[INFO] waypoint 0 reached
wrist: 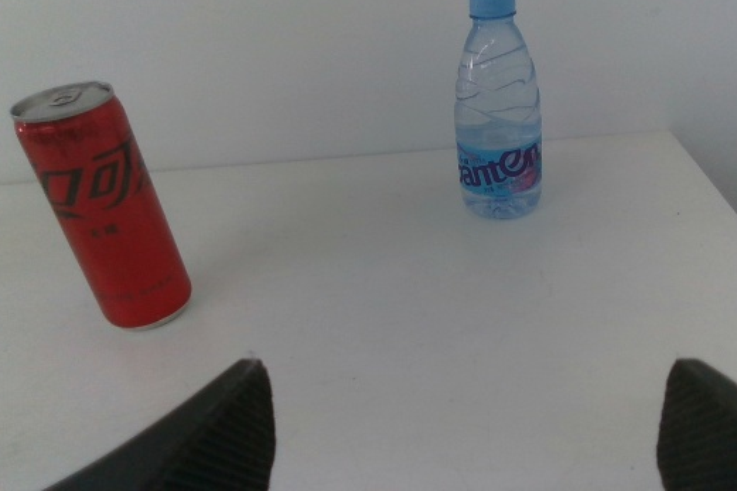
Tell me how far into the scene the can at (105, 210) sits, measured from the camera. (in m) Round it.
0.37 m
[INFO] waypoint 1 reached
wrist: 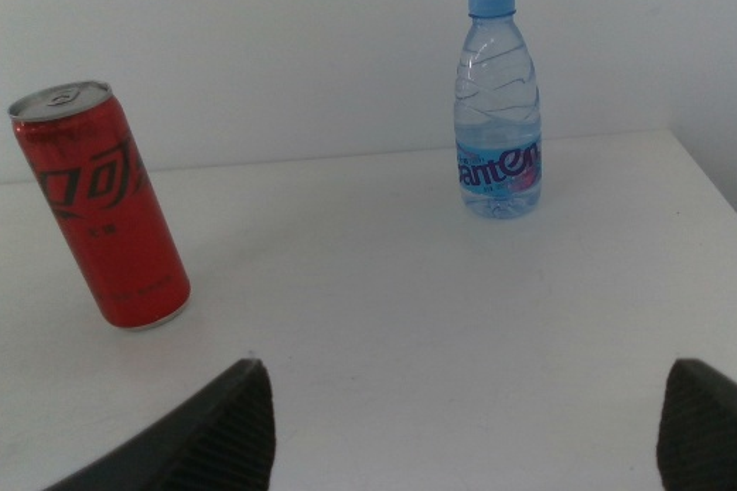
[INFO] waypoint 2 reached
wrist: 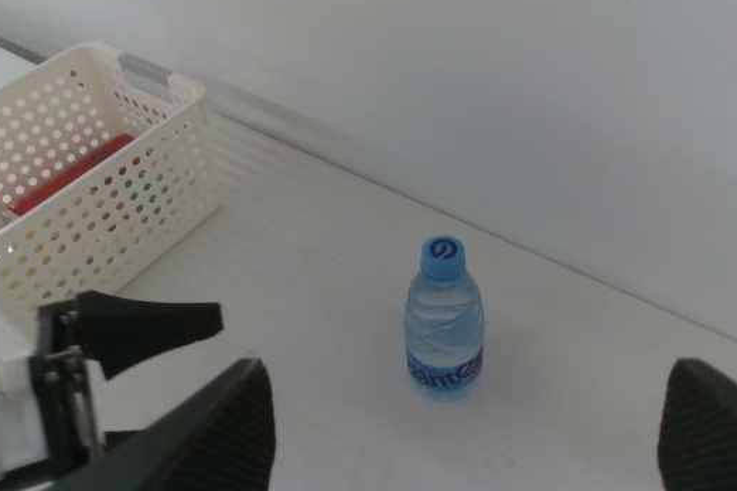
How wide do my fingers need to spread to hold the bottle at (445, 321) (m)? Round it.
0.06 m
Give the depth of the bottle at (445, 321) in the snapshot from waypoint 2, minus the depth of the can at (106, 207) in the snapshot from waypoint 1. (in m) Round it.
0.10 m
